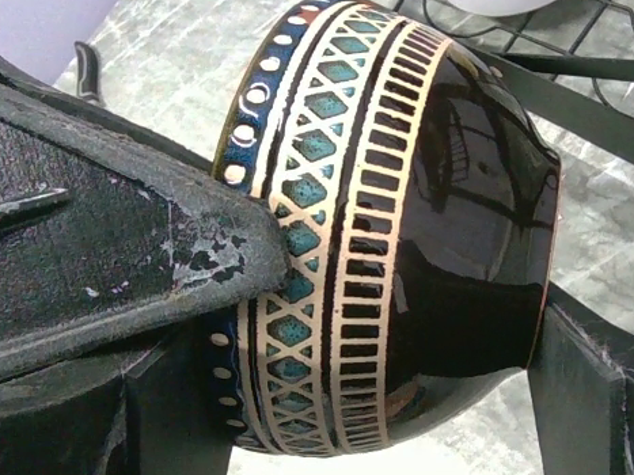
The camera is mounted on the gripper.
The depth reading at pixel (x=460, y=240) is 10.4 centimetres.
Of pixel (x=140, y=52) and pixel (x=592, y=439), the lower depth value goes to pixel (x=592, y=439).
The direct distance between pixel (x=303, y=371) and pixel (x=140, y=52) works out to 52.8 centimetres.
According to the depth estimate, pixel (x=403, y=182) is 9.9 centimetres from the camera.
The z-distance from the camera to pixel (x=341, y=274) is 9.8 centimetres.
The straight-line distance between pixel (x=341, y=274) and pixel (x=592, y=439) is 4.9 centimetres.
